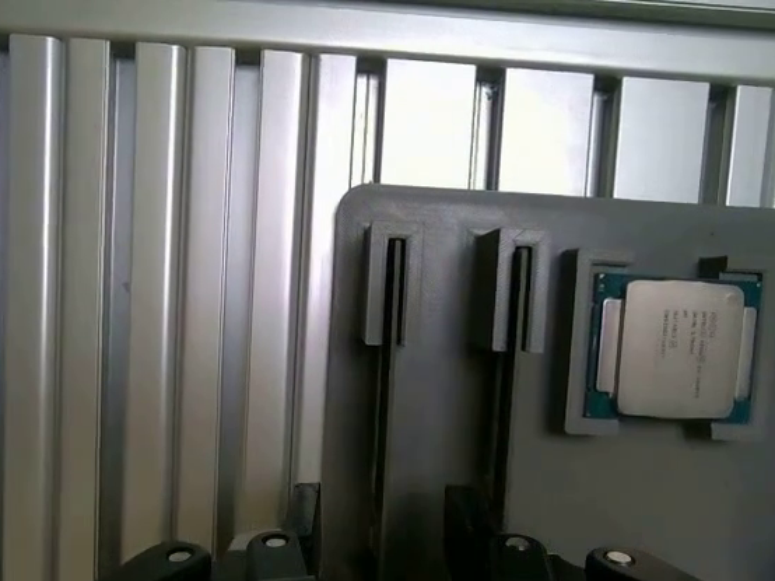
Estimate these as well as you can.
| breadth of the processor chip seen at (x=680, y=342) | 37 millimetres |
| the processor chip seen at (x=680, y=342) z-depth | 167 millimetres |
